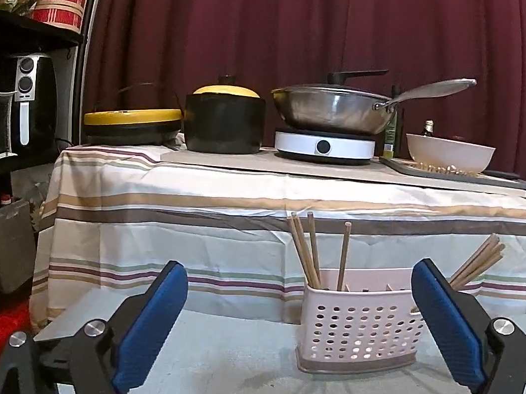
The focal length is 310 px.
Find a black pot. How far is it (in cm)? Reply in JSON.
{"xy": [223, 117], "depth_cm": 71.8}
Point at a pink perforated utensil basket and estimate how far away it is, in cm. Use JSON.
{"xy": [367, 329], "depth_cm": 36.8}
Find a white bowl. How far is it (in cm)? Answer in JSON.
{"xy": [433, 151], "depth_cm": 64.8}
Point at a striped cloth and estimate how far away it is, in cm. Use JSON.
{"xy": [121, 212], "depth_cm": 57.9}
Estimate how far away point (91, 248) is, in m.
0.605
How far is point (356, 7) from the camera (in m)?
0.967
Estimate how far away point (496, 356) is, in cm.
6.2
